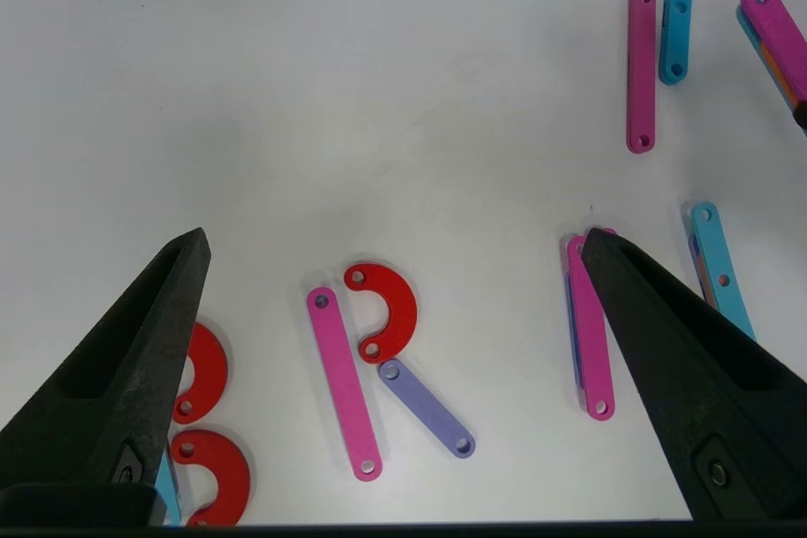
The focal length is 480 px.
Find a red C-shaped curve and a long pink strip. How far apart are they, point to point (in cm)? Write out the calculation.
Red C-shaped curve: pixel (378, 279), depth ≈ 33.4 cm
Long pink strip: pixel (587, 308), depth ≈ 34.0 cm
Gap across the image ≈ 15.0 cm
Depth gap = 34.0 − 33.4 = 0.6 cm
Total distance = √(gap across the image² + depth gap²) = √(15.0² + 0.6²) = 15.0 cm
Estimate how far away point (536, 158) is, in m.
0.355
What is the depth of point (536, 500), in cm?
33.8
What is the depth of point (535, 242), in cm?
35.0
